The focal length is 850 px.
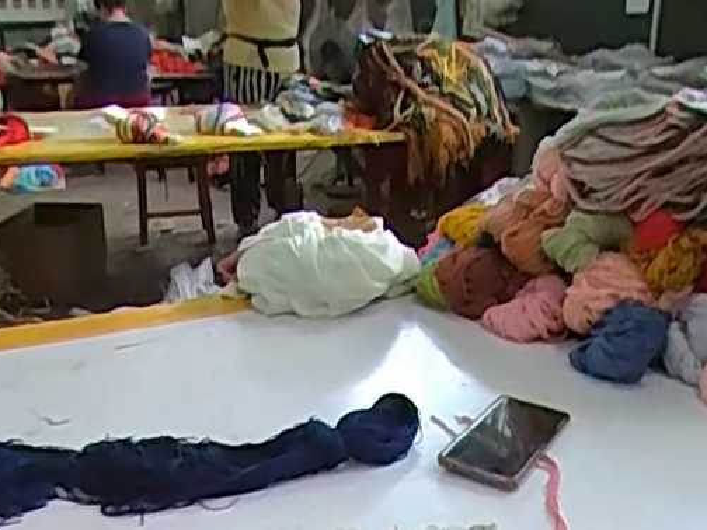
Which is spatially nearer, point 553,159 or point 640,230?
point 640,230

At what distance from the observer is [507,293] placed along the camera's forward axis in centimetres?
115.3

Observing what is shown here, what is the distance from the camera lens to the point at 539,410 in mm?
877

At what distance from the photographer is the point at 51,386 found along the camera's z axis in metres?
0.97

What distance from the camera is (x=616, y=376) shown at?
3.147 feet

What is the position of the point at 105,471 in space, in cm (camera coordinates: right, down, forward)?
(-21.0, 17.6, 71.2)

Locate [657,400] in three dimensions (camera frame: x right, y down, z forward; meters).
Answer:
(0.328, 0.146, 0.925)

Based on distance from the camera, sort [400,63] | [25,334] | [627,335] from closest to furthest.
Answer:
[627,335], [25,334], [400,63]

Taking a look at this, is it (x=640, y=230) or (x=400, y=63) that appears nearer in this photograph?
(x=640, y=230)

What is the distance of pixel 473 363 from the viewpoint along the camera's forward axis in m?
1.02

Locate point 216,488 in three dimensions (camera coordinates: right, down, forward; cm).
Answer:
(-11.6, 18.9, 71.2)

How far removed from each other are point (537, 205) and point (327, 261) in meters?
0.30

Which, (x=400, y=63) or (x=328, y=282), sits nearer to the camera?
(x=328, y=282)

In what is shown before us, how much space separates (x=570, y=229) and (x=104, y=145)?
1.74m

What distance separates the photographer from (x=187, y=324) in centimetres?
110.4

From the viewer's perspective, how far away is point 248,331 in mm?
1077

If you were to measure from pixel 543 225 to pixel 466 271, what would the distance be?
0.13 metres

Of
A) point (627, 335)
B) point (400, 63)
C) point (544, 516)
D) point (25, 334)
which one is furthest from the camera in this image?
point (400, 63)

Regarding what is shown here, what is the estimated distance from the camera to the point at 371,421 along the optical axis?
0.79m

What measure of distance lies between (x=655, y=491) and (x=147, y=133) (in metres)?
1.92

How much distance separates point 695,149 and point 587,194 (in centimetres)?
15.5

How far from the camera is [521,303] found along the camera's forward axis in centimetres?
111.2

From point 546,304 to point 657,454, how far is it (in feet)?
1.05
